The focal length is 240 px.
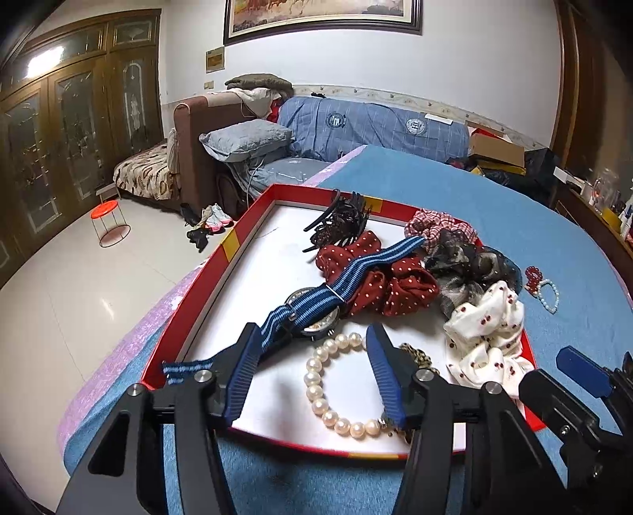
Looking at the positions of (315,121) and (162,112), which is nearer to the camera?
(315,121)

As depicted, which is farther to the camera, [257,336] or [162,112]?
[162,112]

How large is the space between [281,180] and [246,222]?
1.255m

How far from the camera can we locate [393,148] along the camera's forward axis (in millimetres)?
1455

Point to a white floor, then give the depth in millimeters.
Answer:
(253, 273), 211 millimeters

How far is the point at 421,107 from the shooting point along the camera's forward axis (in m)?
1.452

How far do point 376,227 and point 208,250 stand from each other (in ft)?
4.816

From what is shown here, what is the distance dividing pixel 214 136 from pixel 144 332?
158.3 cm

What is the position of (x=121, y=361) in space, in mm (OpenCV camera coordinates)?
(-151, 75, 134)

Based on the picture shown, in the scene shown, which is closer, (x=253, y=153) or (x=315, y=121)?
(x=253, y=153)

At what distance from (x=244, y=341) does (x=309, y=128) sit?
6.185ft

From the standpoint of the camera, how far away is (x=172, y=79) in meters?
2.159

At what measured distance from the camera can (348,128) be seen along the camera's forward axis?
1.543 metres

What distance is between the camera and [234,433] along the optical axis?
11.4 cm

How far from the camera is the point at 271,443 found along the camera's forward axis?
0.112m

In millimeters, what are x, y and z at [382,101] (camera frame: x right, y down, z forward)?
(543, -1301, 1559)

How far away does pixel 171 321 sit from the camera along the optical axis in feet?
0.436

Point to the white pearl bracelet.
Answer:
(316, 391)

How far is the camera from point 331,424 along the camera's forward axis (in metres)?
0.118
